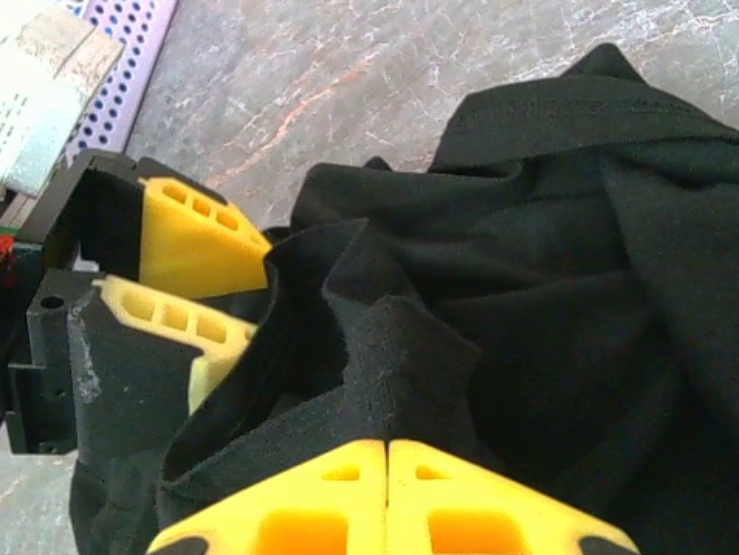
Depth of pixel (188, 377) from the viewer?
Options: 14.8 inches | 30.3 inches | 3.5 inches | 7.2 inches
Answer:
7.2 inches
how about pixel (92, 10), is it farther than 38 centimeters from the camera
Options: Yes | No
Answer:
Yes
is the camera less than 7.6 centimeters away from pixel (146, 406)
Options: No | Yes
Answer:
No
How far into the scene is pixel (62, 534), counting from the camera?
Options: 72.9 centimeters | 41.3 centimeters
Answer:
41.3 centimeters
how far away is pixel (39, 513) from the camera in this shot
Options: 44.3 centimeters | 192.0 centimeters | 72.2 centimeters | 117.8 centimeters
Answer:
44.3 centimeters
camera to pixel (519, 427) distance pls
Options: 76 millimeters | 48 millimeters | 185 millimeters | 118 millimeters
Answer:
185 millimeters
